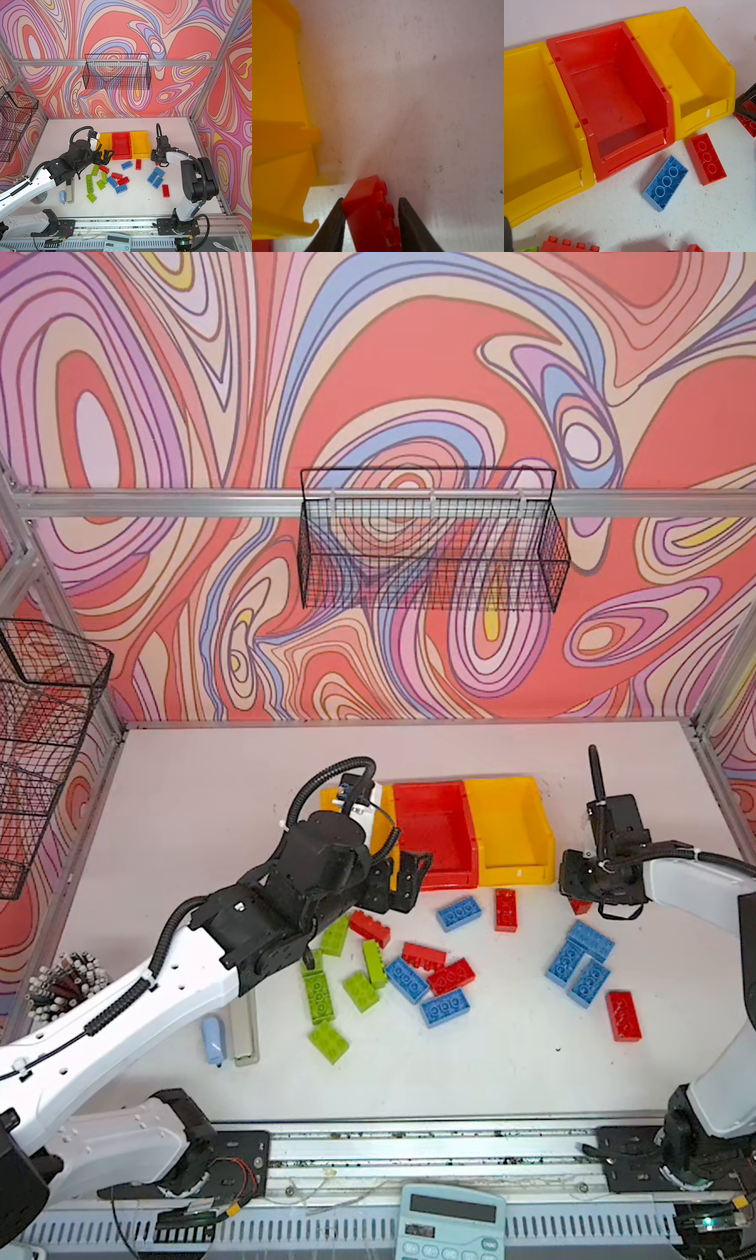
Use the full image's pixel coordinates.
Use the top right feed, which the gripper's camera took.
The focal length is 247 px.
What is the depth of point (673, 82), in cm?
43.8
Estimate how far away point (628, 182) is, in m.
0.34
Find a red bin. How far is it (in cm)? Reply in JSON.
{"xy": [643, 74], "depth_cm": 35.2}
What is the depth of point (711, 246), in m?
0.32
